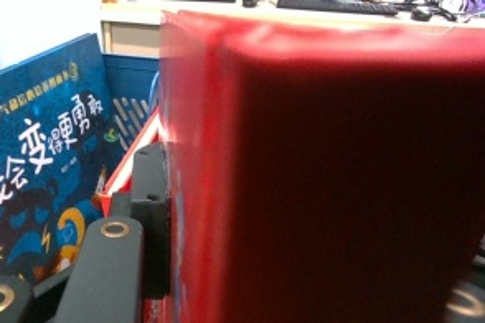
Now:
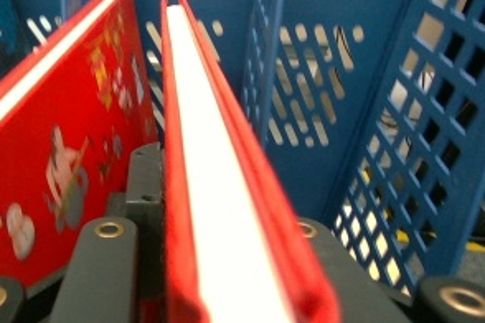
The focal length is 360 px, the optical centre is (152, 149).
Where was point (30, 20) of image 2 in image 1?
[115, 100]
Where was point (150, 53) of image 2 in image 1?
hidden
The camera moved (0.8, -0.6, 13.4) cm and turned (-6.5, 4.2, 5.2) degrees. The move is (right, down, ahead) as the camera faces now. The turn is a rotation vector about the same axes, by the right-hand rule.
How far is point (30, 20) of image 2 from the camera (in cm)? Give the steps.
Match in image 1: (115, 100)
Lens distortion: small
With the camera's turn undone = (115, 100) rotated by (6.5, -4.2, -5.2) degrees = (81, 62)
Disparity in x = 81 - 30 = 51 px
Pixels from centre = 81 - 152 = -71 px
Depth = (focal length * move right - pixels from centre * move ahead) / disparity = (360 * 0.8 - (-71) * 13.4) / 51 = (288 - (-951.4)) / 51 = 1239.4 / 51 = 24.3 cm
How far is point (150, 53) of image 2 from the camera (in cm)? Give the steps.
Match in image 1: hidden, so can't triangulate
Depth ~ 23.8 cm
